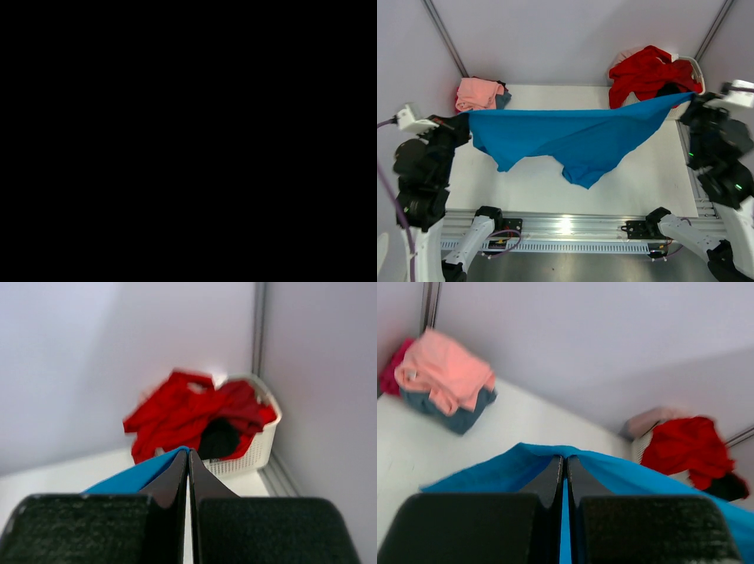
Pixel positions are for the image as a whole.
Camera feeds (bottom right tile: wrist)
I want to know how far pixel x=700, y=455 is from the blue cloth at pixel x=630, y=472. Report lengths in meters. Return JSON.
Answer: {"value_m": 0.657}
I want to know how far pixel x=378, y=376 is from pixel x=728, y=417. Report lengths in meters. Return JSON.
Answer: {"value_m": 1.129}
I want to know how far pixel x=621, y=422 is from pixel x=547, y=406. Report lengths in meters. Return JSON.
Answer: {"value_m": 0.307}
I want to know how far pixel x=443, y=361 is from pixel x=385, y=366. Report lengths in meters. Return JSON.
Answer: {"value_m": 0.164}
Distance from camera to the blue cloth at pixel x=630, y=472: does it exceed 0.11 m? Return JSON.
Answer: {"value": true}
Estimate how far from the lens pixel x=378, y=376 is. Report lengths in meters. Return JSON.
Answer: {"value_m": 0.550}
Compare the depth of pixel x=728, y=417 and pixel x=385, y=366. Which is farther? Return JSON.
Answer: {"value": "pixel x=728, y=417"}
